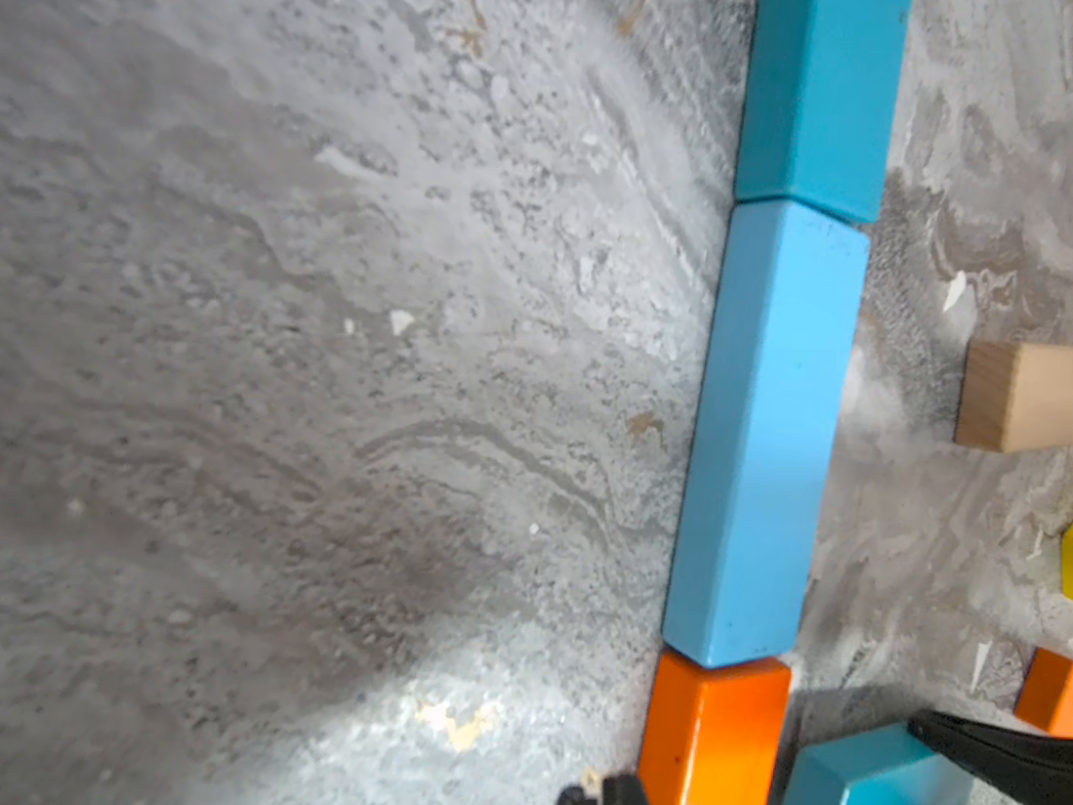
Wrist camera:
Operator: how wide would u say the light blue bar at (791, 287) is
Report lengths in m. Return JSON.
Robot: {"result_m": 0.030}
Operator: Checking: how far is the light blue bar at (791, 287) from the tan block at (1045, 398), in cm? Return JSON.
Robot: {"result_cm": 12.0}
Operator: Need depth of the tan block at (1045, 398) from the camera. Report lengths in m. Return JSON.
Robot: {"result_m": 0.195}
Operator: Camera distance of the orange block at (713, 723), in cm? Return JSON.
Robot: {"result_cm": 13.2}
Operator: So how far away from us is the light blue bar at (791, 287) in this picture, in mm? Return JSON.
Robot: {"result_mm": 125}
